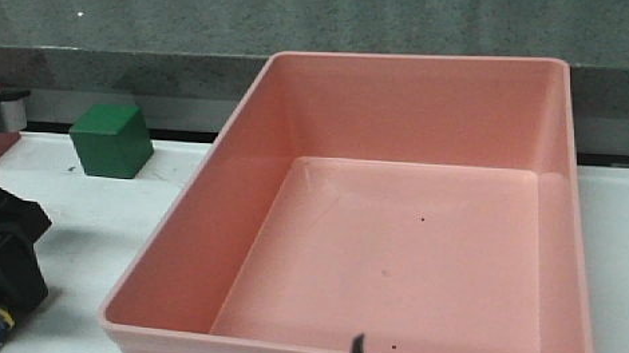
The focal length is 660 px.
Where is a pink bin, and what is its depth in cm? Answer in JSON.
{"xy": [384, 197], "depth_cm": 55.8}
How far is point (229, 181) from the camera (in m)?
0.471
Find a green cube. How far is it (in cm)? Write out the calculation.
Position in the image: (111, 139)
Edge pixels: (100, 104), (121, 176)
Size in pixels = √((121 − 100)² + (176 − 104)²) = 75 px
Real size ≈ 7.0 cm
Depth = focal length × real size / size in pixels = 660 × 7.0 / 75 = 61.6 cm
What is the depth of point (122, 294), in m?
0.350
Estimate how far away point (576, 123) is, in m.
0.565
